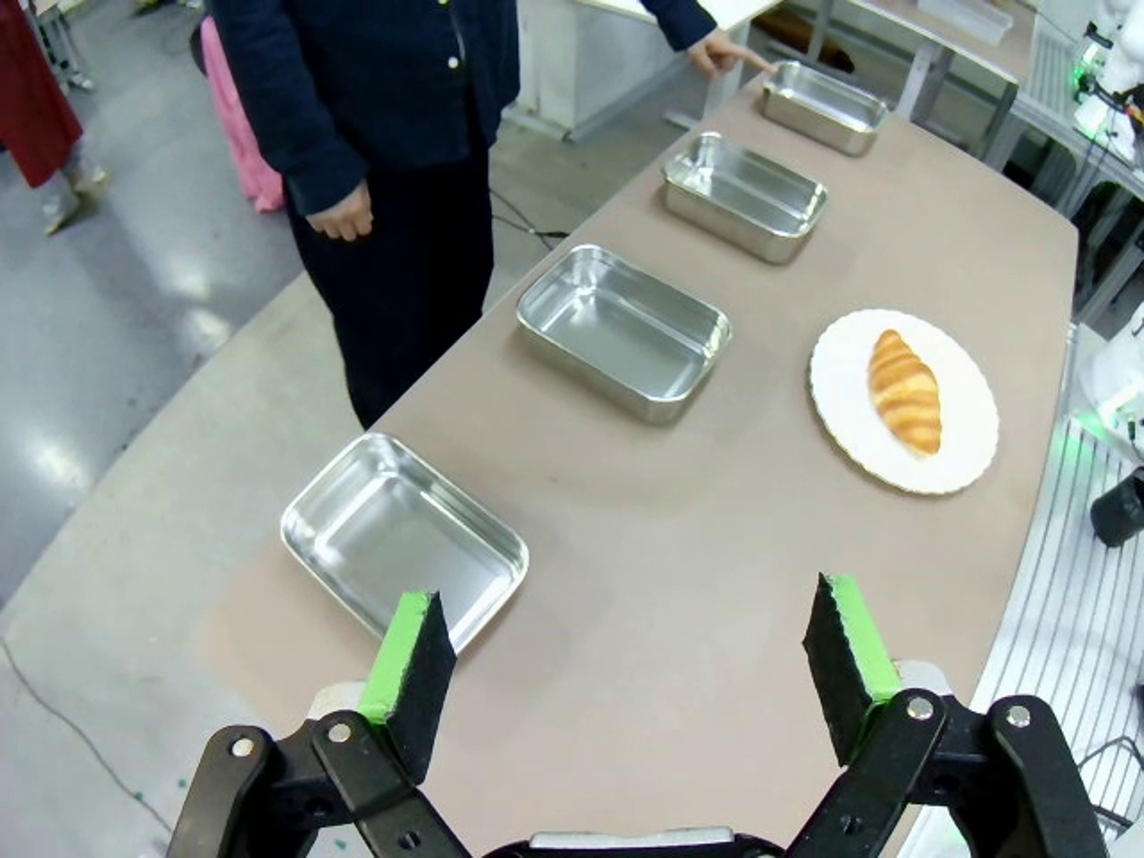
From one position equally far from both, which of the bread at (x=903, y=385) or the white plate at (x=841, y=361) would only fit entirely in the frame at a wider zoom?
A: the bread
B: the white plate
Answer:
B
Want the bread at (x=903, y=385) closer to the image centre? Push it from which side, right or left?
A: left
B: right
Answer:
B
